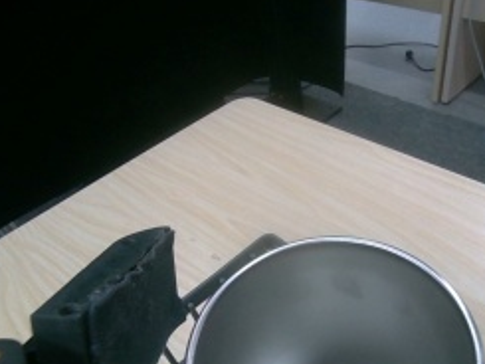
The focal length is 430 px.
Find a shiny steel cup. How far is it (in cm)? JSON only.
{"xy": [323, 335], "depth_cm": 17.3}
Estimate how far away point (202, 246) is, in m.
0.368
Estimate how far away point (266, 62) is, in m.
1.269
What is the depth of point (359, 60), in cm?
197.6
